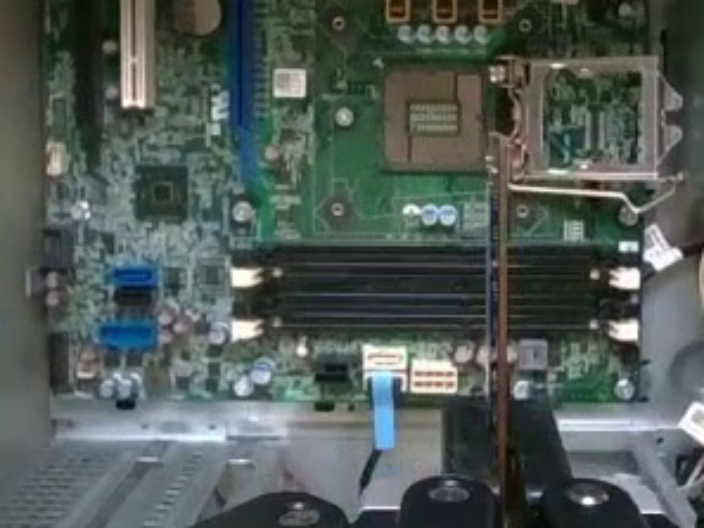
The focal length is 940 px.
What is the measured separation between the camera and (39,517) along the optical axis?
343mm

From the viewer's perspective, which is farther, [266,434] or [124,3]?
[266,434]

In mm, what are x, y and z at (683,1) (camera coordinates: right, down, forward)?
(127, -100, 342)

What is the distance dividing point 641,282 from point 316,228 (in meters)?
0.133

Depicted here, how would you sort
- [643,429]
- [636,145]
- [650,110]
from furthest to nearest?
[643,429]
[636,145]
[650,110]

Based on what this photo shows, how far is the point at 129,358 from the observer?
15.87 inches

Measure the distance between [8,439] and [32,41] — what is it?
15.6 cm

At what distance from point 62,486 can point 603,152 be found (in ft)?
0.808

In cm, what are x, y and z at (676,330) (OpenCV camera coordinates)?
(13.8, 2.8, 39.1)

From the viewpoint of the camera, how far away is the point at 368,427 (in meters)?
0.413

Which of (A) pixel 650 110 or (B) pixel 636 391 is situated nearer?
(A) pixel 650 110

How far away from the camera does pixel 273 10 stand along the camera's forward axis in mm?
374

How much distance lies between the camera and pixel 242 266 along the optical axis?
37.5 centimetres

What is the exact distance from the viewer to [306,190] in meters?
0.385

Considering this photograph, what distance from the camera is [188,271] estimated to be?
1.297ft

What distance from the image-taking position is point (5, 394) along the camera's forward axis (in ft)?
1.223

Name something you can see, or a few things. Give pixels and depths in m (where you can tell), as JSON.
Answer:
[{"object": "processor socket", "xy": [439, 105], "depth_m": 0.373}, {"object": "ram", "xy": [503, 237]}]

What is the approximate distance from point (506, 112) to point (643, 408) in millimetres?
140
